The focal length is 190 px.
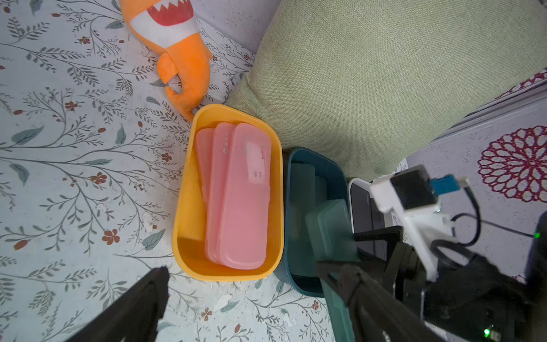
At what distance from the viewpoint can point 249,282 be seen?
12.26 inches

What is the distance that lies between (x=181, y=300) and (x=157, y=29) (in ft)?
1.212

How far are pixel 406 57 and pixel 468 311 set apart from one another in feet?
0.888

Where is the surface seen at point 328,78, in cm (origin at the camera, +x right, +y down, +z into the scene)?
(10.0, -12.5, 27.8)

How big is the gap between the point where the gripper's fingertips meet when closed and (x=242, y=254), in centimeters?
17.4

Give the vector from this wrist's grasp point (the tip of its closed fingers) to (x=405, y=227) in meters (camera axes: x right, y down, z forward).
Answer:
(0.128, -0.003, 0.073)

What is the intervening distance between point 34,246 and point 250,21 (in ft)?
1.755

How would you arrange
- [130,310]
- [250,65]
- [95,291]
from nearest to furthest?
[130,310], [95,291], [250,65]

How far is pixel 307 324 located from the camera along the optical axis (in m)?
0.336

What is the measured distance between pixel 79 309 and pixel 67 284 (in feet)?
0.096

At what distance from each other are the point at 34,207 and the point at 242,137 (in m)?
0.264

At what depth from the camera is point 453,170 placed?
27.17 inches

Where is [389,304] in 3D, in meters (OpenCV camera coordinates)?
(0.049, 0.048, 0.072)

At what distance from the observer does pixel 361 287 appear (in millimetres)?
85

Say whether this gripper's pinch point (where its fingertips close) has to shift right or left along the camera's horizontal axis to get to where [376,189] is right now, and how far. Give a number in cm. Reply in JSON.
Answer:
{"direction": "right", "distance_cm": 11.1}

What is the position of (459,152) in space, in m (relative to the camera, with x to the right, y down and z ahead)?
(0.721, -0.058, 0.690)

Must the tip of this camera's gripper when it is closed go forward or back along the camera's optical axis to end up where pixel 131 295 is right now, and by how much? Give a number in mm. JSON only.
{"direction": "back", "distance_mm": 18}

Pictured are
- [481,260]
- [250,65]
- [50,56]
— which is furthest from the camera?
[250,65]

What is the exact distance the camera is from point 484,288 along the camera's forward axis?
0.149 metres

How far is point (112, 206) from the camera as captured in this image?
10.04 inches

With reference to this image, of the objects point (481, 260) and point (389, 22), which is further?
point (389, 22)

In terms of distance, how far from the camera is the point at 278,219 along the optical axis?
30.7 centimetres

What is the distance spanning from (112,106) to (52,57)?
95mm

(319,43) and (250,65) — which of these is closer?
(319,43)

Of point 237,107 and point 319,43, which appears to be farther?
point 237,107

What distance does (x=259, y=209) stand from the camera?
29.4 centimetres

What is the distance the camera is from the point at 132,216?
0.263m
